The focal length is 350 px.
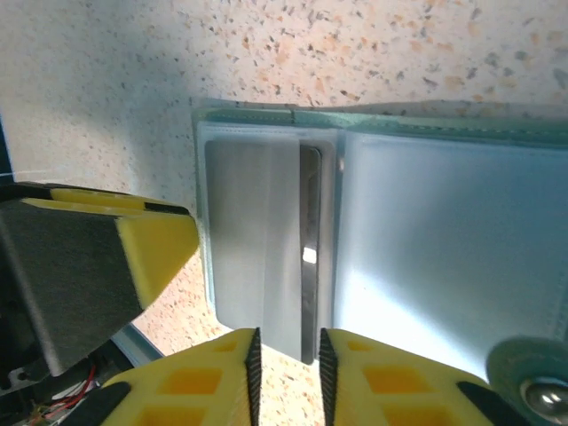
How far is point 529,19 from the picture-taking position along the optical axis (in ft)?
0.255

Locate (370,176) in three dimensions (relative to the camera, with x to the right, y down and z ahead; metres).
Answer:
(0.028, -0.013, 0.113)

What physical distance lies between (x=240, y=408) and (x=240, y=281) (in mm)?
112

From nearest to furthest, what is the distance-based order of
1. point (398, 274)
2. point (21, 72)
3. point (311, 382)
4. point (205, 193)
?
point (398, 274) < point (311, 382) < point (205, 193) < point (21, 72)

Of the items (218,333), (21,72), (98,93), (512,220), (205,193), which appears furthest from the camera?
(21,72)

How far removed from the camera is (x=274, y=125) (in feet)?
0.447

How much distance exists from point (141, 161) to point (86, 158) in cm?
9.7

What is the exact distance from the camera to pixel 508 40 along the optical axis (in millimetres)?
81

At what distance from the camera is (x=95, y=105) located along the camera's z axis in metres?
0.248

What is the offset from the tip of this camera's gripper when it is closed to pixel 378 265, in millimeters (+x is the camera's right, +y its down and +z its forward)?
(30, -18, 25)

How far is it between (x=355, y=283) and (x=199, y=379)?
0.235ft

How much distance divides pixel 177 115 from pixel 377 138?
0.115 m

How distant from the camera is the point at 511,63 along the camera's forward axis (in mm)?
82

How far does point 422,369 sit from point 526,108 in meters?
0.065

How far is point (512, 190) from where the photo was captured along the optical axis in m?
0.082

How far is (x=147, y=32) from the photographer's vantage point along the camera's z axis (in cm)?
18.2

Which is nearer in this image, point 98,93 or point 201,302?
point 201,302

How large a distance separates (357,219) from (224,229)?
0.077 m

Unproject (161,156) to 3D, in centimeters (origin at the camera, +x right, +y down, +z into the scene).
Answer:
(-7.2, -3.5, 20.1)

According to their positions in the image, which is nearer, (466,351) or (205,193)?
(466,351)

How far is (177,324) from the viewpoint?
0.775 ft

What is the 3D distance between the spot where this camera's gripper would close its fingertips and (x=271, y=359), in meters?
0.088

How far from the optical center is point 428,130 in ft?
0.316

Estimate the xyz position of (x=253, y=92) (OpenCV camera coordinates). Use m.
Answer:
(-0.013, -0.050, 0.141)

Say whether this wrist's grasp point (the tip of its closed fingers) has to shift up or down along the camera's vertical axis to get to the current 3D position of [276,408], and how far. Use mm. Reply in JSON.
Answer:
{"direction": "down", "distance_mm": 65}

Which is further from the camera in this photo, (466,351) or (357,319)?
(357,319)

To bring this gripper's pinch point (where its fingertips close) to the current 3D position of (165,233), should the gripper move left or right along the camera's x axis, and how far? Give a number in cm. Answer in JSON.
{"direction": "left", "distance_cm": 4.8}
